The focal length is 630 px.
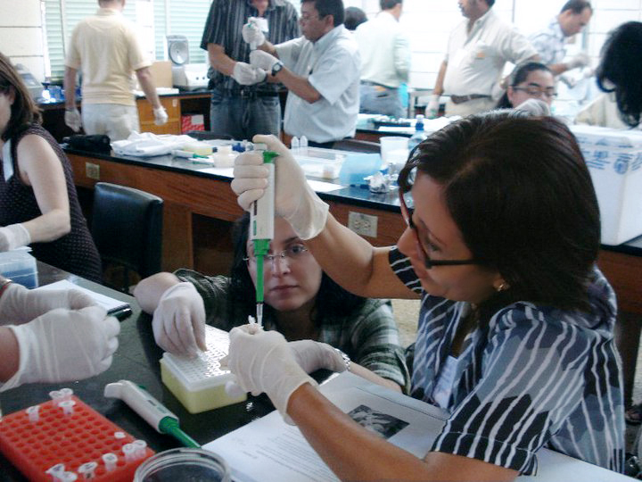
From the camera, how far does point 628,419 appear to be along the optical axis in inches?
84.5

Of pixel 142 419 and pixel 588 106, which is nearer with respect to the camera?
pixel 142 419

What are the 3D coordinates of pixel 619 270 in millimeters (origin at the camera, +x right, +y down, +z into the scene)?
(853, 85, 1801)

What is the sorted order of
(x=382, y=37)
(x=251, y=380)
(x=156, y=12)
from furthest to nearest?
(x=156, y=12) → (x=382, y=37) → (x=251, y=380)

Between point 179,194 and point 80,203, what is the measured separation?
807 mm

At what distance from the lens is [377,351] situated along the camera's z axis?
4.44ft

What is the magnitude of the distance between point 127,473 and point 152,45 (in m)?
6.01

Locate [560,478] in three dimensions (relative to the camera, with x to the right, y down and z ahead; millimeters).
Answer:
(298, 296, 784)

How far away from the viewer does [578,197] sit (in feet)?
2.47

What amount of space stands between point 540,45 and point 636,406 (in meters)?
3.27

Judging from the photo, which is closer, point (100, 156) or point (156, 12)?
point (100, 156)

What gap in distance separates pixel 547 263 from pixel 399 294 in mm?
474

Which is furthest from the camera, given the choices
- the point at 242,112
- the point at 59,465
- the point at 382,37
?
the point at 382,37

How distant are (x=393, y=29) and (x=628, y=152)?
12.1 ft

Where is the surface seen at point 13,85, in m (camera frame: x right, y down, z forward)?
(-0.95, -0.48, 1.94)

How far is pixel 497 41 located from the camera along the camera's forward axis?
4.21 metres

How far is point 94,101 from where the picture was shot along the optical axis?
4.10 m

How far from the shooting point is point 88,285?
4.87ft

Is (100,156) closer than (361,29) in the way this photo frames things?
Yes

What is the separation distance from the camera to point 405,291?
1.21 meters

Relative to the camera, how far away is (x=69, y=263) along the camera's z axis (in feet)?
6.70

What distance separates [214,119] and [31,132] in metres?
2.15

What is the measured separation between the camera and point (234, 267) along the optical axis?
60.6 inches
